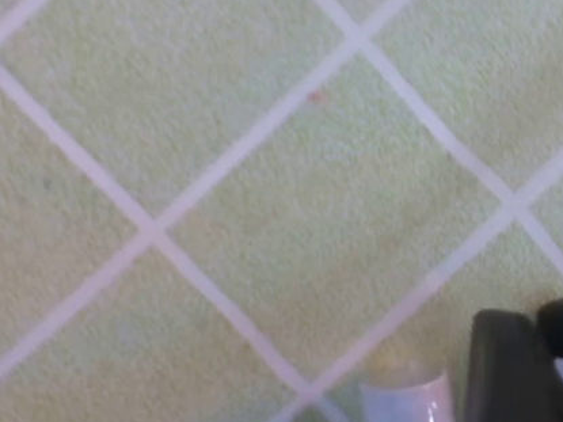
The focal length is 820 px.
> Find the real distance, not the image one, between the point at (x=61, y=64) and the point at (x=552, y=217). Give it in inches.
3.4 inches
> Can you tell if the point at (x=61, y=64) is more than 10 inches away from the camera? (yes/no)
No
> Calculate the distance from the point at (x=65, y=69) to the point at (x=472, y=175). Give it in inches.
2.8 inches
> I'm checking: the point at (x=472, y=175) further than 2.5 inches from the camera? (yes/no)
Yes
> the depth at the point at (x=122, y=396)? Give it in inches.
5.6 inches
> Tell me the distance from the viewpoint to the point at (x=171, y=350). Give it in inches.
5.6 inches
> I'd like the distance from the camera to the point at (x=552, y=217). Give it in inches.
5.6 inches
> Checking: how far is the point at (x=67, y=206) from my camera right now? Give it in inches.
5.5 inches
